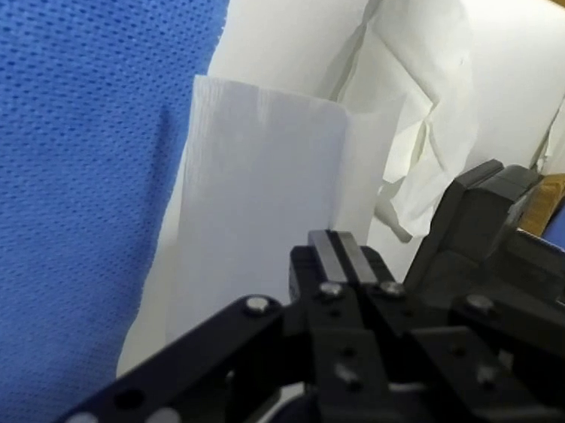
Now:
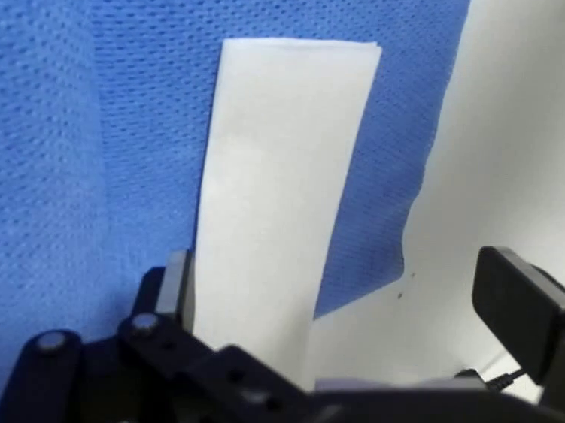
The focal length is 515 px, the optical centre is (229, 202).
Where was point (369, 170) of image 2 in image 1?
[66, 291]
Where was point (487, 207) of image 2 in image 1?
hidden
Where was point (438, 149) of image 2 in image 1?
[160, 269]
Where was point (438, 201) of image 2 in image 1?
[162, 325]
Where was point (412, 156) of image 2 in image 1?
[127, 276]
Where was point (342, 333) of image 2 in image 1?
out of view
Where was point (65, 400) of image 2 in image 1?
on the gripper
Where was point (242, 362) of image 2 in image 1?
on the gripper
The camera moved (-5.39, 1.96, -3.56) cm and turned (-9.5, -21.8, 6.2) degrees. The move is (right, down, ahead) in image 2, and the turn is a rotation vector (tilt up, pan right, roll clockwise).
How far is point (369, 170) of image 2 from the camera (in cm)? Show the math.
Match in image 1: (66, 291)
Lens distortion: small
Without the rotation = (66, 291) rotated by (9.5, 21.8, -6.2) degrees = (273, 208)
Disparity in x = 273 - 369 = -96 px
Pixels from centre = 273 - 229 = 44 px
Depth = (focal length * move right - pixels from centre * move ahead) / disparity = (515 * (-5.39) - 44 * (-3.56)) / (-96) = (-2775.85 - (-156.64)) / (-96) = -2619.21 / (-96) = 27.3 cm
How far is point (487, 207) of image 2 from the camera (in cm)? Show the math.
Match in image 1: hidden, so can't triangulate
Depth: about 37.9 cm
